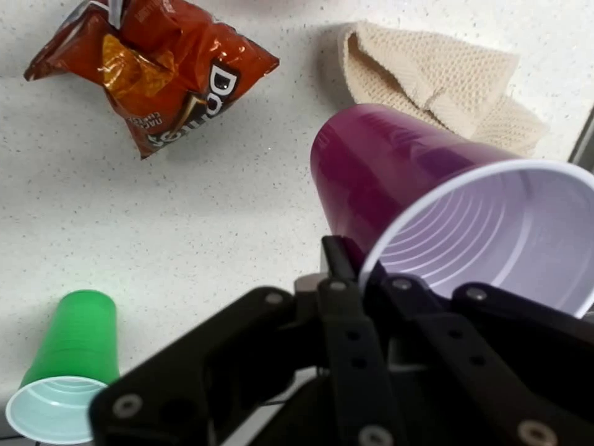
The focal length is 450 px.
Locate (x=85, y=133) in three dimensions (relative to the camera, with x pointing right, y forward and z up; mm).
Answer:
(-173, 357, 73)

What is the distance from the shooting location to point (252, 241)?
1.512ft

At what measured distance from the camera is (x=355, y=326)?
10.3 cm

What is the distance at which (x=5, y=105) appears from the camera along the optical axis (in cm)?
33.1

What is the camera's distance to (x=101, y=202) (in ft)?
1.305

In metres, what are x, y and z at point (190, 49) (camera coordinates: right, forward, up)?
(-0.066, 0.278, 0.108)

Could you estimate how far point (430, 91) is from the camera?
1.198ft

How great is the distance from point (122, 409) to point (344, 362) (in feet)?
0.142

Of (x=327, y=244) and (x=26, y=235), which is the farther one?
(x=26, y=235)

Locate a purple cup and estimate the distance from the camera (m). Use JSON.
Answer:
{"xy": [389, 148], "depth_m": 0.168}

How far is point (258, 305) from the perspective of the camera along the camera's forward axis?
11.7cm

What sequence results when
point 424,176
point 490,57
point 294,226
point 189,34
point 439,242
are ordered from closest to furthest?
point 424,176, point 439,242, point 189,34, point 490,57, point 294,226

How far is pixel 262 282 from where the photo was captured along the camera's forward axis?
19.64 inches

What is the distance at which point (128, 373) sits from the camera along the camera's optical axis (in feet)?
0.305

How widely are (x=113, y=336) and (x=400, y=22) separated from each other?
37.6 cm

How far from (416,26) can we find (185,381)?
14.06 inches

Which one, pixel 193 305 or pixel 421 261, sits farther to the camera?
pixel 193 305

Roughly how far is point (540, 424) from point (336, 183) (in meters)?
0.122

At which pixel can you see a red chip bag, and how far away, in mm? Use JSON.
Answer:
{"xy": [178, 69], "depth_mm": 276}
